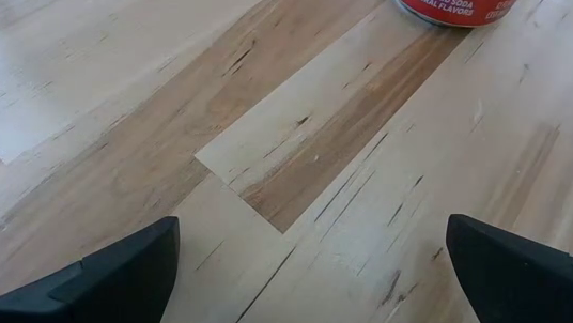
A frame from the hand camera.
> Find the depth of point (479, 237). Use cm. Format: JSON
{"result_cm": 9.0}
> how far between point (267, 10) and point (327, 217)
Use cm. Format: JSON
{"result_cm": 11.2}
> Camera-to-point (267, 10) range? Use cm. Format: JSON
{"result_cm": 17.5}
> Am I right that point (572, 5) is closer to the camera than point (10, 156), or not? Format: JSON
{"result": false}
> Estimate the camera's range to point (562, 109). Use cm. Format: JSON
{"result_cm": 15.7}
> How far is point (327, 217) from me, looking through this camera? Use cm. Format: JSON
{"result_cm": 12.1}
